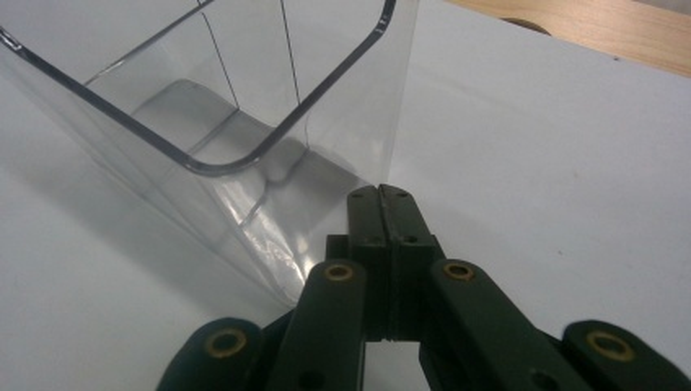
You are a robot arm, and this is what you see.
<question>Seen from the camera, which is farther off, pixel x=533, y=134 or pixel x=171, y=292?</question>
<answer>Pixel x=533, y=134</answer>
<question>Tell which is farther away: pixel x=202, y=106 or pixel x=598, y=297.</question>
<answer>Pixel x=202, y=106</answer>
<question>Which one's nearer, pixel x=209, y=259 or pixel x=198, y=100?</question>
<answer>Pixel x=209, y=259</answer>
